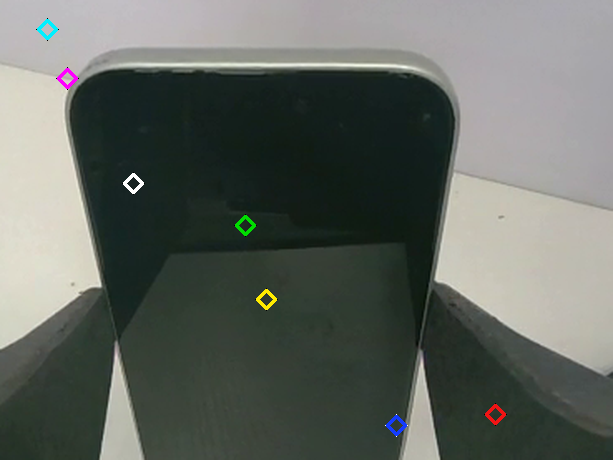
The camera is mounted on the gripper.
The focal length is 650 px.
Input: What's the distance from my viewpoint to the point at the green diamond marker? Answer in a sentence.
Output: The point at the green diamond marker sits about 126 mm away.
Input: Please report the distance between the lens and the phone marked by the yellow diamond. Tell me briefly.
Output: About 139 mm from the camera.
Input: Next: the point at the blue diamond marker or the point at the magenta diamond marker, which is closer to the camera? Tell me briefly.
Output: Going with the point at the blue diamond marker.
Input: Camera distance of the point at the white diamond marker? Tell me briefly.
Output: 121 mm, roughly.
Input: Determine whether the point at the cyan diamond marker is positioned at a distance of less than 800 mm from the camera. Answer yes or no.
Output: Yes.
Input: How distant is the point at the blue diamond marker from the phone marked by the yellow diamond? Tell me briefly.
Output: Estimated: 53 mm.
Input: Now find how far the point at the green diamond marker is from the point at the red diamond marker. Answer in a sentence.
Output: I get 56 mm.
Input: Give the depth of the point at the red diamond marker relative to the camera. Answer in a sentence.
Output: The camera is 102 mm from the point at the red diamond marker.
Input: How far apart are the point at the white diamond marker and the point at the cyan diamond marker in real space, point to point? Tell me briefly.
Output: Estimated: 250 mm.
